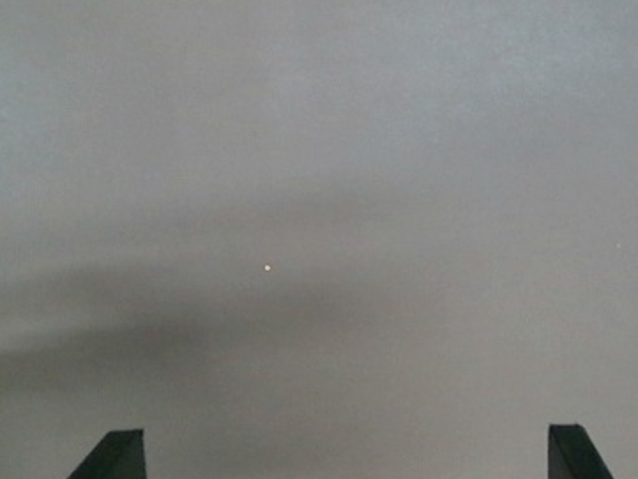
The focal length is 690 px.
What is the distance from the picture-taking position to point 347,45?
0.580 m

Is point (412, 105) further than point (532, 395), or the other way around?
point (532, 395)

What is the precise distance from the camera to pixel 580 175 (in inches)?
22.74

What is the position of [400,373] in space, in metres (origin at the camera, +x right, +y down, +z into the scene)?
(0.076, 0.123, 0.634)

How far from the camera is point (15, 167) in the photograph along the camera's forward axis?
639 millimetres

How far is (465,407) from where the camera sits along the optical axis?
2.077ft

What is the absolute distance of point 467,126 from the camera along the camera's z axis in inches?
22.88

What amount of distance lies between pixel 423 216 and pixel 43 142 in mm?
344

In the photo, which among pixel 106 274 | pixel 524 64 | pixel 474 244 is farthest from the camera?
pixel 106 274

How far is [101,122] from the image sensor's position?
2.038 feet

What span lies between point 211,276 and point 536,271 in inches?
11.54

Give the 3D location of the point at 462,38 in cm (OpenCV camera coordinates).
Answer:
(12.3, -17.3, 56.7)

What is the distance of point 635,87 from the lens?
556 mm

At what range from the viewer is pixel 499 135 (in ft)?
1.901

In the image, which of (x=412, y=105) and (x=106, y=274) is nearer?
(x=412, y=105)

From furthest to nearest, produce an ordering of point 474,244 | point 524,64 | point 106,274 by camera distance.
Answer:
1. point 106,274
2. point 474,244
3. point 524,64

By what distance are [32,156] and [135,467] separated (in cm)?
53.4

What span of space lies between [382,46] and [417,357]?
0.922 feet

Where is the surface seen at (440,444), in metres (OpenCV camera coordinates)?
(0.115, 0.191, 0.644)

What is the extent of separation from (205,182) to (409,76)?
0.203m

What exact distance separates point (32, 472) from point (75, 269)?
20.7 cm

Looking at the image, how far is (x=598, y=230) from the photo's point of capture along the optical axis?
23.03 inches
